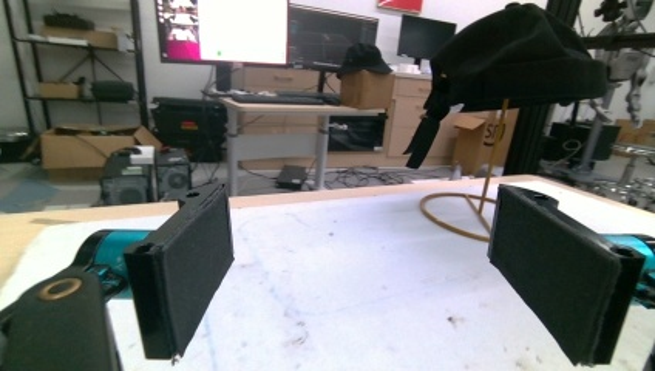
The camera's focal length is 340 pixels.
Question: What's the distance to the spot at pixel (93, 27) from the camera position? A rough figure will do.
Answer: 2.4 m

Question: quick check: the spot at pixel (145, 158) or the spot at pixel (584, 277) closer to cam?
Answer: The spot at pixel (584, 277)

Question: Which is the far one, the spot at pixel (82, 25) or the spot at pixel (57, 263)?
Answer: The spot at pixel (82, 25)

